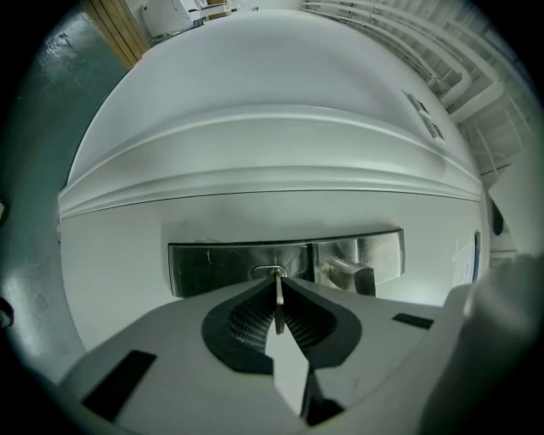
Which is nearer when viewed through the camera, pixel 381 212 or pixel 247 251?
pixel 247 251

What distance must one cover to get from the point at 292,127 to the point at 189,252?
0.604 ft

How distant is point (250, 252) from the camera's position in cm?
12.3

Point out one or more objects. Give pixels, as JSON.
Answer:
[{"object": "key", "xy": [280, 305]}]

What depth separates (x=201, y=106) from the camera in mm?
155

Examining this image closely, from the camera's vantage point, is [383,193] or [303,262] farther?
[383,193]

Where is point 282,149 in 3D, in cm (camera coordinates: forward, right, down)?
(14.0, 1.0, -7.7)

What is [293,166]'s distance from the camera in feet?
0.471

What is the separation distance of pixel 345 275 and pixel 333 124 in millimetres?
173

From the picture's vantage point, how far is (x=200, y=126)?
0.435 feet

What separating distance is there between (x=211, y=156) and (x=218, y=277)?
13.7 cm

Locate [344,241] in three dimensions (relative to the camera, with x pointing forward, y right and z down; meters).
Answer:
(0.126, 0.076, 0.027)

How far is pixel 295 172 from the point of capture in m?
0.144

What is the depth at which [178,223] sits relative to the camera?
0.439 ft

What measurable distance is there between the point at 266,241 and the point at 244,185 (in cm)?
6.8

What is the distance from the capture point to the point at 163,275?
0.123m

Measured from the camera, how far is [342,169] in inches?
5.74

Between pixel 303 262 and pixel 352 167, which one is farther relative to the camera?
pixel 352 167
